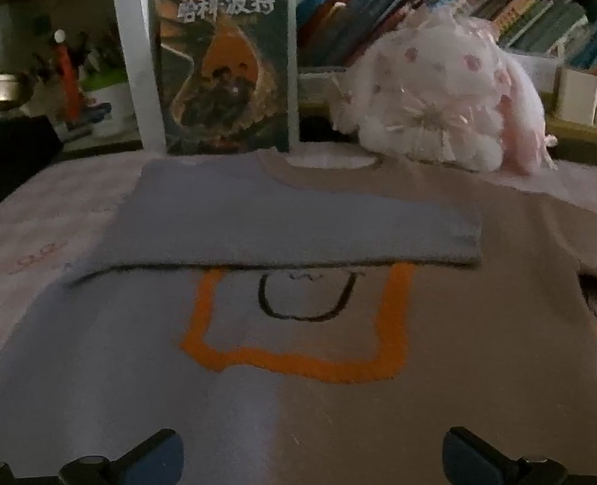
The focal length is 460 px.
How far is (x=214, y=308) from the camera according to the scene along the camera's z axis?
281 mm

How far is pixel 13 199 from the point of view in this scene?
0.517 meters

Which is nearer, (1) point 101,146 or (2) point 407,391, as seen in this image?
(2) point 407,391

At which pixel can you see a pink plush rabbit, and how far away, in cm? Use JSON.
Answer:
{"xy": [442, 104], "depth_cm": 43.4}

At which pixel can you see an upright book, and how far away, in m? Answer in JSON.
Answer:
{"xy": [226, 61], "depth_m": 0.490}

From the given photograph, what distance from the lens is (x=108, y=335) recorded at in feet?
0.888

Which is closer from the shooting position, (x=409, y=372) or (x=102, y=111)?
(x=409, y=372)

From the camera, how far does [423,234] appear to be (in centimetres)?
32.7

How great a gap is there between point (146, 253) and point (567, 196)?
1.325 feet

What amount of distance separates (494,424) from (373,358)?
0.075 meters

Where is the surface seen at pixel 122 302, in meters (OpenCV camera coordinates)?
(-0.122, 0.038, 0.298)

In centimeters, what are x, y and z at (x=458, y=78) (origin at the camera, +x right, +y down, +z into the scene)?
(15.5, -16.8, 41.7)

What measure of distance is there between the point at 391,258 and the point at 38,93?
2.241ft

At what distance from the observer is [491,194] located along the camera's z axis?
0.386 meters

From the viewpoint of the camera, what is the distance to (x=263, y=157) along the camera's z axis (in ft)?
1.473

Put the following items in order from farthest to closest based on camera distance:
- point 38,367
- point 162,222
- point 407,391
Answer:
point 162,222
point 38,367
point 407,391

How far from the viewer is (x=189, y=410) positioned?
0.214 metres

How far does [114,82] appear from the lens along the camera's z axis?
24.10 inches

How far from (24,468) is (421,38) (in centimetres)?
48.0
